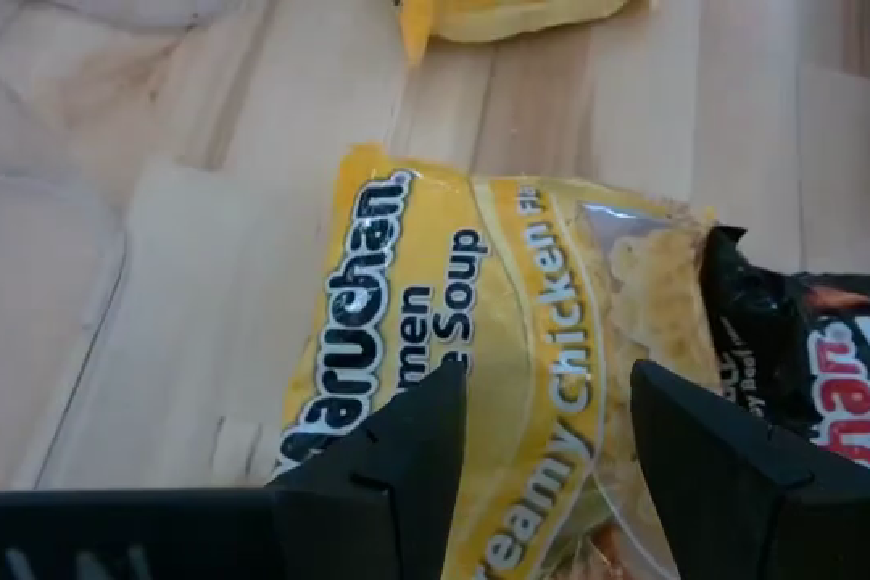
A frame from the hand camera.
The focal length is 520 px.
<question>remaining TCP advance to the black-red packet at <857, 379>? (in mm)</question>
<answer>10mm</answer>
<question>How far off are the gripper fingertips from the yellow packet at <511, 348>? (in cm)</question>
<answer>1.1cm</answer>
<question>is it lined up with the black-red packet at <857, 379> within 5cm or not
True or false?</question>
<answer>false</answer>
